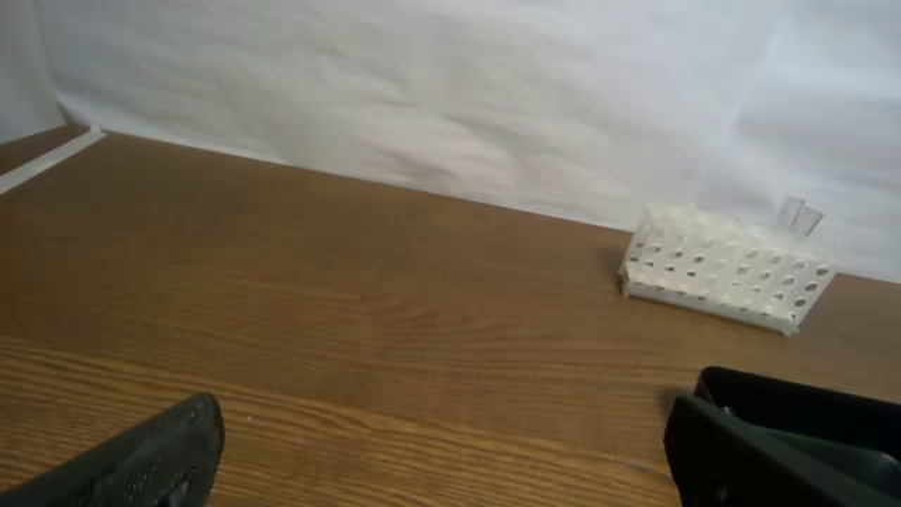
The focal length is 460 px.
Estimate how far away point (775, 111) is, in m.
0.549
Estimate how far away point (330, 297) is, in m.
0.408
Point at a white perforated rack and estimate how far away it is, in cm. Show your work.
Position in the image: (718, 266)
Endpoints: (717, 314), (739, 224)
Apparent size = sqrt((739 - 717)^2 + (314 - 224)^2) = 93 px
True size: about 9.6 cm
Depth = focal length * true size / apparent size = 460 * 9.6 / 93 = 47.5 cm
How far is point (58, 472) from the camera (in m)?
0.066
